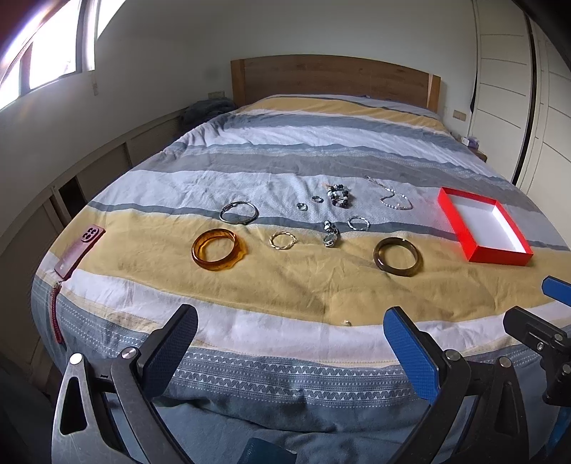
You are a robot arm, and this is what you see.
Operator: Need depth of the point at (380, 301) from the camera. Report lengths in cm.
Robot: 24.9
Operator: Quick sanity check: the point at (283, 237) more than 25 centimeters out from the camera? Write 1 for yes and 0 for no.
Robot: 1
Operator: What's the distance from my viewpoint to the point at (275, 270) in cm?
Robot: 29.7
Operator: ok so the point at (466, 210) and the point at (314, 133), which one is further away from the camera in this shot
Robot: point at (314, 133)
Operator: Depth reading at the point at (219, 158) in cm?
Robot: 62.8
